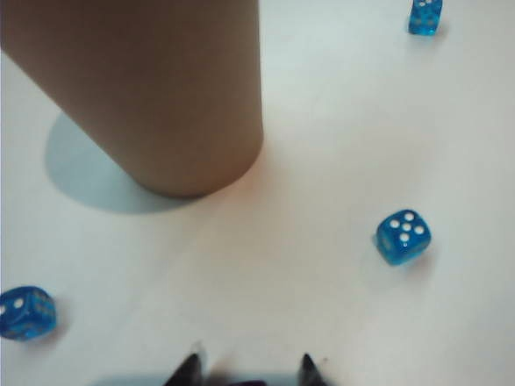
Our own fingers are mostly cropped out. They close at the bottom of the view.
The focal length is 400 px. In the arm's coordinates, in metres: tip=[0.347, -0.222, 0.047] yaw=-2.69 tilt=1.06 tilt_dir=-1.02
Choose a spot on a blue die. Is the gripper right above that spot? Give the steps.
Blue die: at (28, 315)
Spot straight below the gripper: (252, 373)
Error right in the picture: about -0.062 m
Error up in the picture: about 0.014 m
Picture right, in the arm's axes = (cos(yaw), sin(yaw)) = (cos(-2.69), sin(-2.69)) = (-0.900, -0.436)
Picture up, in the arm's axes = (-sin(yaw), cos(yaw)) = (0.436, -0.900)
Move = error right * picture right + error up * picture up = -0.062 * (-0.900, -0.436) + 0.014 * (0.436, -0.900) = (0.062, 0.014) m
Goal = tip + move = (0.347, -0.222) + (0.062, 0.014) = (0.409, -0.208) m
Distance to move = sqrt(0.062^2 + 0.014^2) = 0.064 m
Lined up (within 0.02 m)? 0.064 >= 0.02, so no
